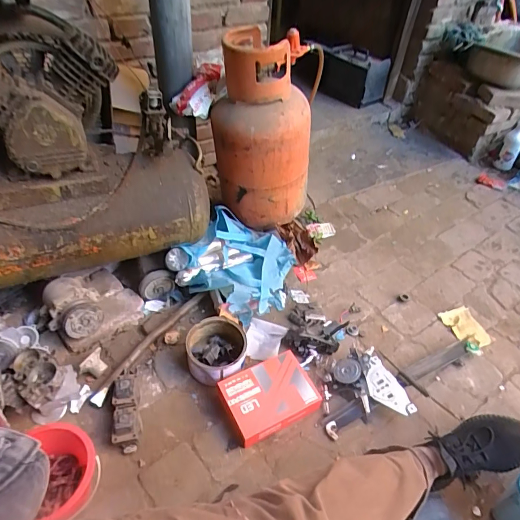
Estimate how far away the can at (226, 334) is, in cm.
101.0
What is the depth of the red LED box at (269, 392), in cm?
95.6
